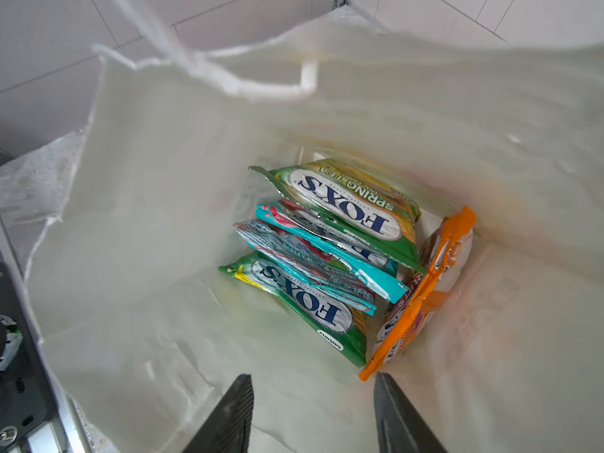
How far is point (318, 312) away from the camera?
0.209 m

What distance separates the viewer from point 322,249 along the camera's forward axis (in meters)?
0.215

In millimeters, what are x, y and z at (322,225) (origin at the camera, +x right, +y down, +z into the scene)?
(16, 1, 201)

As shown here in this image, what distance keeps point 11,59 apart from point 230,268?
1.479ft

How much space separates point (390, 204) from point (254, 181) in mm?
114

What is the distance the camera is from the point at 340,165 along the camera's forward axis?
0.750 ft

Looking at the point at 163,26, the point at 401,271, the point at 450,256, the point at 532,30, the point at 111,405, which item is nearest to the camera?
the point at 111,405

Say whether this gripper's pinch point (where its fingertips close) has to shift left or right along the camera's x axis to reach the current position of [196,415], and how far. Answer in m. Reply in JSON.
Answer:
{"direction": "left", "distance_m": 0.058}

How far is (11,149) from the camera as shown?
0.443 metres

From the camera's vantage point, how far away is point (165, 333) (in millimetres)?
154

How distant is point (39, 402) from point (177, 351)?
24.2 cm

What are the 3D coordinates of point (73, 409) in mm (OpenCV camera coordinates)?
(-238, 178, 262)

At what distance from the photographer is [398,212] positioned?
210 millimetres

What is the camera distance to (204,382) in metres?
0.146

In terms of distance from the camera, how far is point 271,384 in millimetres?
168

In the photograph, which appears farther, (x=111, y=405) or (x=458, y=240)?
(x=458, y=240)

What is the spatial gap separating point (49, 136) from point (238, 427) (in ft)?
1.973

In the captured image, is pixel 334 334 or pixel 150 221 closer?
pixel 150 221

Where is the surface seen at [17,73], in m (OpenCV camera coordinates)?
(-0.404, -0.204, 0.395)

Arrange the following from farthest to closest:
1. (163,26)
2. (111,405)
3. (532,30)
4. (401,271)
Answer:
(163,26) > (532,30) > (401,271) > (111,405)

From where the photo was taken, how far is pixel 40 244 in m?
0.095

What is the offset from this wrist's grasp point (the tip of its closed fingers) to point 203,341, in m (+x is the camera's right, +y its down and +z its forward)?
(-0.067, 0.014, 0.074)

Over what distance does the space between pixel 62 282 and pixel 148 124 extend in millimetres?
71

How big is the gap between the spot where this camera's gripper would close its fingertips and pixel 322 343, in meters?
0.125

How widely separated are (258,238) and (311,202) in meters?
0.052

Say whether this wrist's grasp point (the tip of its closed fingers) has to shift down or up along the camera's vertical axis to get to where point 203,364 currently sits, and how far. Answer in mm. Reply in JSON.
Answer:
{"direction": "down", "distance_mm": 23}

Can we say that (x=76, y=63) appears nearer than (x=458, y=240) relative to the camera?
No
